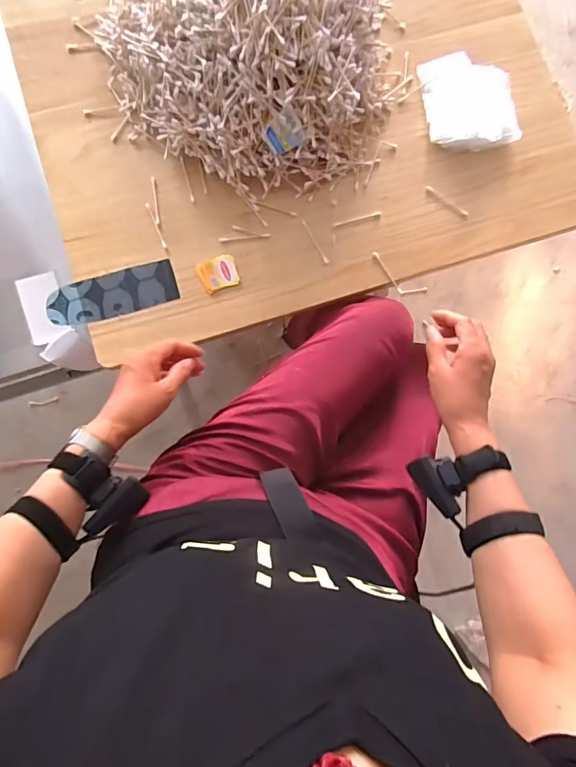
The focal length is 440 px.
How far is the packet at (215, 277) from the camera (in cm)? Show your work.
Edges: (199, 279), (236, 267)
Real span ≈ 5.5 cm
Span in the image = √((236 − 199)² + (279 − 267)²) = 39 px
Distance from the camera = focal length × real span ÷ span in the image = 440 × 5.5 ÷ 39 = 62.1 cm
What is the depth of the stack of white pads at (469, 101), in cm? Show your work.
Edges: (457, 52), (479, 150)
Real span ≈ 15.5 cm
Span in the image = √((479 − 457)² + (150 − 52)²) = 100 px
Distance from the camera = focal length × real span ÷ span in the image = 440 × 15.5 ÷ 100 = 68.2 cm
